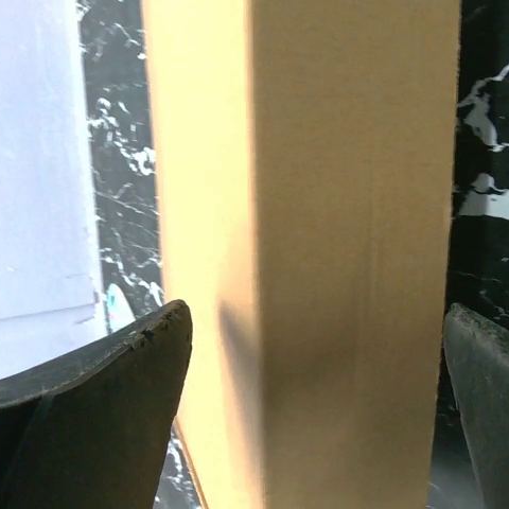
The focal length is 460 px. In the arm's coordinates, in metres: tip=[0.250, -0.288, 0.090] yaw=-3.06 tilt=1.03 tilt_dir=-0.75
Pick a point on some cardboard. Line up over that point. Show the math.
Cardboard: at (304, 87)
Spot straight below the gripper: (316, 313)
Gap right in the image ≈ 0.019 m (measured in the arm's xy plane; from this camera angle, the point appears left of the landing spot)
Gap up in the image ≈ 0.066 m
Image right, in the arm's axes = (cos(yaw), sin(yaw)) = (cos(-3.06), sin(-3.06)) = (-0.997, -0.082)
Image up, in the arm's axes = (-sin(yaw), cos(yaw)) = (0.082, -0.997)
Move = gap right × image right + gap up × image up = 0.019 × (-0.997, -0.082) + 0.066 × (0.082, -0.997) = (-0.014, -0.067) m
Goal = tip + move = (0.250, -0.288) + (-0.014, -0.067) = (0.236, -0.355) m
Distance to move = √((-0.014)² + (-0.067)²) = 0.068 m
Lined up before moving (within 0.02 m)? 0.068 ≥ 0.02, so no
